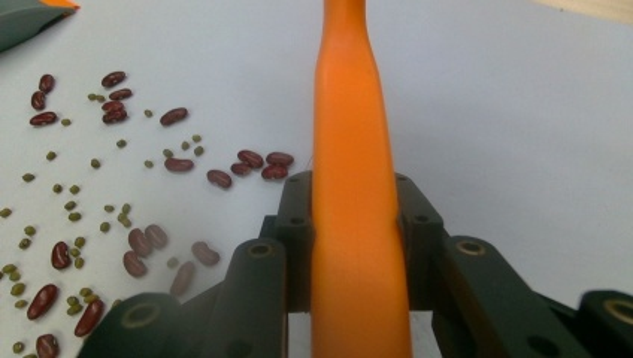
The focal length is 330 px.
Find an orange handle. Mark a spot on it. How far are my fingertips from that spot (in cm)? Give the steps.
Where the fingertips would meet: pixel (341, 203), depth ≈ 11.2 cm
Orange handle: pixel (359, 309), depth ≈ 7.1 cm
Ahead = object depth - fingertip depth = 7.1 - 11.2 = -4.1 cm
Right of the fingertips ≈ 0.1 cm
Down from the fingertips ≈ 2.1 cm
Distance = √(ahead² + right² + down²) = √((-4.1)² + 0.1² + 2.1²) = 4.6 cm
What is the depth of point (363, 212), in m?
0.083
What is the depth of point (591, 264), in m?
0.148
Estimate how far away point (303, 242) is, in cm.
7.9
